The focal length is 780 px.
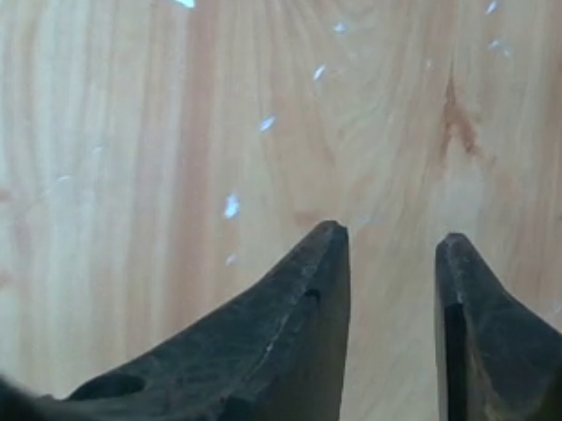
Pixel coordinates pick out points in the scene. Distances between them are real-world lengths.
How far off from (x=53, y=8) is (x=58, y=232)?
63 mm

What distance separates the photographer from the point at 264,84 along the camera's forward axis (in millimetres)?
226

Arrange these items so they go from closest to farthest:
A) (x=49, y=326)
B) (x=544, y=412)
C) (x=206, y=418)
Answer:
(x=544, y=412) → (x=206, y=418) → (x=49, y=326)

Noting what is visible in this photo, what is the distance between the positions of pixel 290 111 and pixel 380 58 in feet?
0.100

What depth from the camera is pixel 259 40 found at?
0.732 ft

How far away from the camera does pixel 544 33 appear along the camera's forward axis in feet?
0.726

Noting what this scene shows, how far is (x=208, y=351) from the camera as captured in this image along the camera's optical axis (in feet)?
0.305

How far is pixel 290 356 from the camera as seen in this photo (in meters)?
0.097

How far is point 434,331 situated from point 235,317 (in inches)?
5.82

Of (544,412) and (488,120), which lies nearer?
(544,412)

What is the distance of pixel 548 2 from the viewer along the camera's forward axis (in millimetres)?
219

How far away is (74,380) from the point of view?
24.6cm

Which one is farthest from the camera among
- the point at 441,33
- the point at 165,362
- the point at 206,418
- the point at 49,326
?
the point at 49,326

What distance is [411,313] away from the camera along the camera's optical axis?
24.1 centimetres

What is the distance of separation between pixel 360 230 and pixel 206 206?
0.149ft

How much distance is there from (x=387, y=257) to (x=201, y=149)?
64mm

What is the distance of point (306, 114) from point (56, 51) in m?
0.070

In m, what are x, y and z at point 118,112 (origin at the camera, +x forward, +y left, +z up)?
(0.228, 0.045, 0.028)

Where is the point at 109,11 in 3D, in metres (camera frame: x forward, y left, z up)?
(0.222, 0.046, 0.055)

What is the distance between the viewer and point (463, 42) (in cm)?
22.2

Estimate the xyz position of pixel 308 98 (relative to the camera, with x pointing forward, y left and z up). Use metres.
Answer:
(0.226, -0.008, 0.033)

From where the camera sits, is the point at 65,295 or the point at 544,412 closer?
the point at 544,412

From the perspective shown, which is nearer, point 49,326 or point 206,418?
point 206,418
